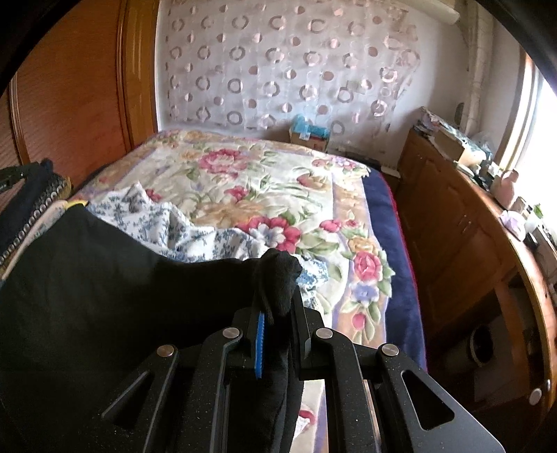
In camera coordinates, the spot at 252,133 has a depth of 1742 millimetres.
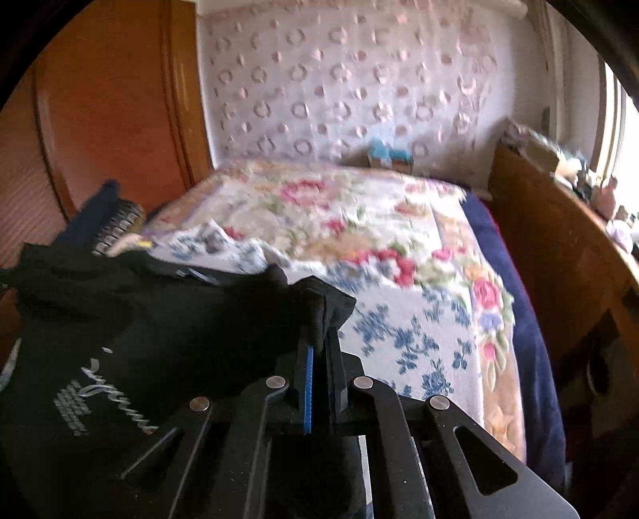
In camera coordinates, the spot at 150,182 has a depth of 890 millimetres.
